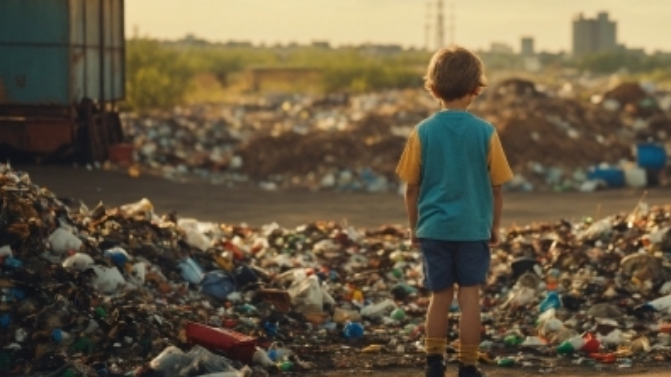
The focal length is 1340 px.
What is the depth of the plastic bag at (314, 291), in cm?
864.8
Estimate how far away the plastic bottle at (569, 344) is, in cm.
747.7
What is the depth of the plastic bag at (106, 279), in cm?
798.0
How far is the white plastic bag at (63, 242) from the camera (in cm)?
818.0
